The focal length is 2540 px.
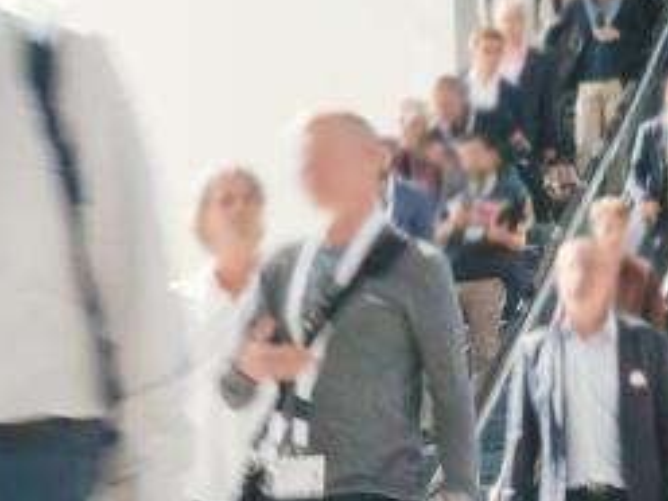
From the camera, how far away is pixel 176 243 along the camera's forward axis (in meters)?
15.2

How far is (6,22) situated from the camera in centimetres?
256

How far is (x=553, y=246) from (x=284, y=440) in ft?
22.8

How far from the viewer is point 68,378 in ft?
8.19

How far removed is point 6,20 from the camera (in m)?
2.57

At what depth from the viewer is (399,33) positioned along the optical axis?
684 inches

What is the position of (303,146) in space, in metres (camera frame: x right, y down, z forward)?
(-0.06, -0.21, 5.31)

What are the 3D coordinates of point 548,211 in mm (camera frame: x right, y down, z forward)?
(1115, -203, 13168)

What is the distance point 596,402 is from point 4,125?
4.79 metres

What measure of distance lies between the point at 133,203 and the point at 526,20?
1163 cm

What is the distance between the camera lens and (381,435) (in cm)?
517

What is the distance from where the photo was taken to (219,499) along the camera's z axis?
260 inches

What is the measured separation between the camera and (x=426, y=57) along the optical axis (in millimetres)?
17346

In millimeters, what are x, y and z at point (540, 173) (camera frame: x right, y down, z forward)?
(1062, -395, 13031)

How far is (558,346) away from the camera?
24.0 feet

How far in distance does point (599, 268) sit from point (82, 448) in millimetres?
4825
